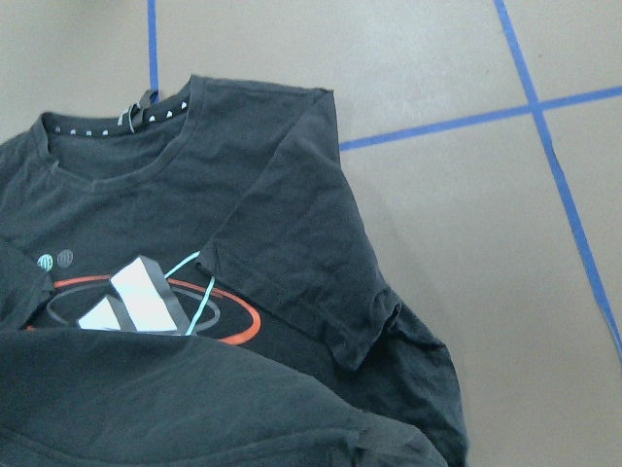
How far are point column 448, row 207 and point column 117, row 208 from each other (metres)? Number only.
0.336
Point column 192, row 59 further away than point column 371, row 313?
yes
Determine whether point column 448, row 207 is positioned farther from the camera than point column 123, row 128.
no
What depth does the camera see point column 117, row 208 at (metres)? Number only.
0.470
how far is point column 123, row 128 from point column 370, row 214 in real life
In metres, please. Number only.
0.288
